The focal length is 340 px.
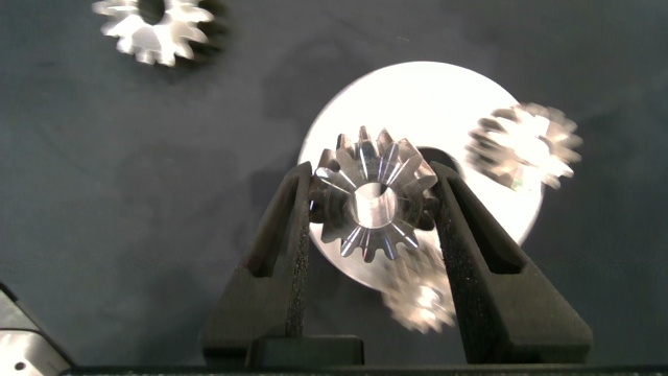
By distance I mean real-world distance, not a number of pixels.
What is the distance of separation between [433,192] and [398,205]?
12 mm

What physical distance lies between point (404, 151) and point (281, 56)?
0.111m

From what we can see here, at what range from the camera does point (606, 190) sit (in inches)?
8.03

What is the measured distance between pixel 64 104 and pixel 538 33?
10.51 inches

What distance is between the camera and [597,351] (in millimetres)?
235

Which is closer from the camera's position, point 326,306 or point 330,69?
point 330,69

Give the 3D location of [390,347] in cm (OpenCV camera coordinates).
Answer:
(3.6, 11.0, 23.5)

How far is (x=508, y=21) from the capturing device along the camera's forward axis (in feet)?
0.587

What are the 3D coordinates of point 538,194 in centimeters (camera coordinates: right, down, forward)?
(11.8, 0.4, 20.0)

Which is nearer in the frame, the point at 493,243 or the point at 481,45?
the point at 493,243

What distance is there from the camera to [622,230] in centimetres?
21.1

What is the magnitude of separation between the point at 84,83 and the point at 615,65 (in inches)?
11.64

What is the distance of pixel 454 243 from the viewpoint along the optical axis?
0.094m

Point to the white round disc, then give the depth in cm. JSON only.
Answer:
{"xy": [418, 98], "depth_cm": 18.7}

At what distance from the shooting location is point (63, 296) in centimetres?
22.6

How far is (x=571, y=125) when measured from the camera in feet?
0.634

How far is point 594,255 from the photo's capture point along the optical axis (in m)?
0.216

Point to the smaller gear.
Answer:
(373, 204)

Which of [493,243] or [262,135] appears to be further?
[262,135]
